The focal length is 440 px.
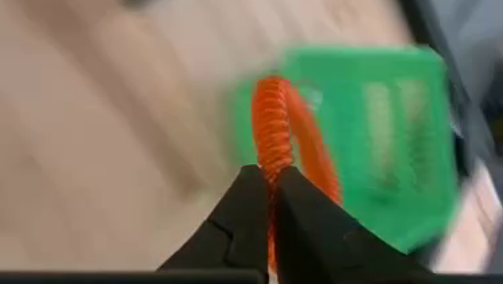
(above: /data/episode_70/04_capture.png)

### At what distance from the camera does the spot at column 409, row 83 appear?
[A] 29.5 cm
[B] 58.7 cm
[A]

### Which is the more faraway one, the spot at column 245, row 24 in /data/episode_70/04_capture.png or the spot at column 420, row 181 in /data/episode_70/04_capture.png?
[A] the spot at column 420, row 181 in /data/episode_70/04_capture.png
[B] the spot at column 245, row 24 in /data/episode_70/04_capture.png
[A]

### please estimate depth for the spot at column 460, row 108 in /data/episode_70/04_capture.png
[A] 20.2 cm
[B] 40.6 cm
[B]

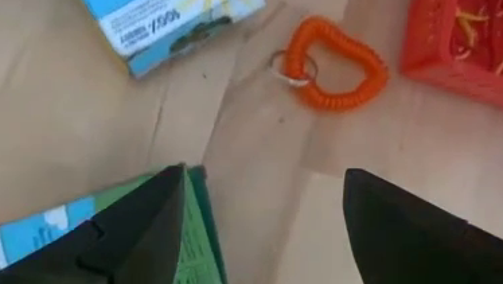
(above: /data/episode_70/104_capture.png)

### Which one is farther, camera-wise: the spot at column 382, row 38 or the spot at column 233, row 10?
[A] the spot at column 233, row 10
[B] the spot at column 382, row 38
[B]

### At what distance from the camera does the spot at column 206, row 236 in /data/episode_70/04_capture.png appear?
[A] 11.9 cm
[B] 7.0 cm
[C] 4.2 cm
[B]

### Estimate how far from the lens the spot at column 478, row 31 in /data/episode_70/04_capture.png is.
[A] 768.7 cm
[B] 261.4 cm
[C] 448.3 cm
[B]

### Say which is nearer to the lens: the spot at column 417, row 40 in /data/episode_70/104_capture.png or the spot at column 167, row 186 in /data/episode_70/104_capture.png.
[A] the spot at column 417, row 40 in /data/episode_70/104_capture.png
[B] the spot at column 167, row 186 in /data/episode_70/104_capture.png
[B]

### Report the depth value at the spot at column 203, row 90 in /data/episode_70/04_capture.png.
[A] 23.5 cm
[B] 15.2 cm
[A]

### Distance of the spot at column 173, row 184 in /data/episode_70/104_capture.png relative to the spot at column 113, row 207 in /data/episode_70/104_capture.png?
1.6 cm.

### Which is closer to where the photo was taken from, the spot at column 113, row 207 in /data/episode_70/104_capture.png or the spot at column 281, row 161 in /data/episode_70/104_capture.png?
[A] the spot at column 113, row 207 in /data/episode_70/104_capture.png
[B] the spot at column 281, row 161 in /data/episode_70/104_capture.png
[A]

